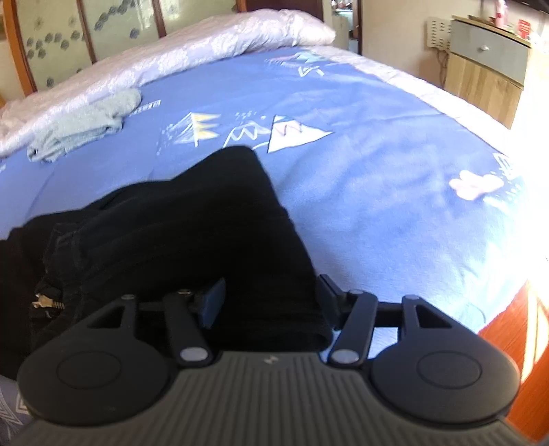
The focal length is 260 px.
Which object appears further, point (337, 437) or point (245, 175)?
point (245, 175)

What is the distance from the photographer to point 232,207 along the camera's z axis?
0.507 ft

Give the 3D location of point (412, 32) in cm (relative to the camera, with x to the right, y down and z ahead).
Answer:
(94.5, -127.4, 116.5)

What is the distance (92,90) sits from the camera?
647 millimetres

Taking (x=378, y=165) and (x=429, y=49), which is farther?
(x=429, y=49)

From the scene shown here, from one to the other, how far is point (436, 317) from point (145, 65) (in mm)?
961

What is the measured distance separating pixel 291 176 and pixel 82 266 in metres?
0.211

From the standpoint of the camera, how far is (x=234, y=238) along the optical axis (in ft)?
0.464

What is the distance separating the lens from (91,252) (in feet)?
0.469

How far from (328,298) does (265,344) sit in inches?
1.64

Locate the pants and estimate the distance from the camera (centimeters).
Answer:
(192, 233), 14.3 centimeters

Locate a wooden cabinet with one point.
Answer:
(487, 68)

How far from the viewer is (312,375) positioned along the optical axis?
5.0cm

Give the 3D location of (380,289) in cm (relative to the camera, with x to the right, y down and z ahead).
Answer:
(7.5, 4.6, 16.1)

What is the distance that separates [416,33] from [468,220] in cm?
174.4

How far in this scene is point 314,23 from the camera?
2.498ft

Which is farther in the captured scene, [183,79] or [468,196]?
[183,79]

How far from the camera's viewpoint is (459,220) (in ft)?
0.633

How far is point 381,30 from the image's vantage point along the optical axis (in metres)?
1.423
